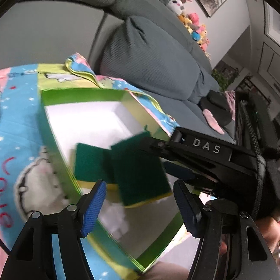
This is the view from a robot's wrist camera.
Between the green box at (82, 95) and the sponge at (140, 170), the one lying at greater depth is the green box.
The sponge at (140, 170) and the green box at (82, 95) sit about 18.6 centimeters from each other.
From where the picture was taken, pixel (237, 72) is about 281.2 centimeters away.
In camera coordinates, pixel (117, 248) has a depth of 8.9 centimeters.
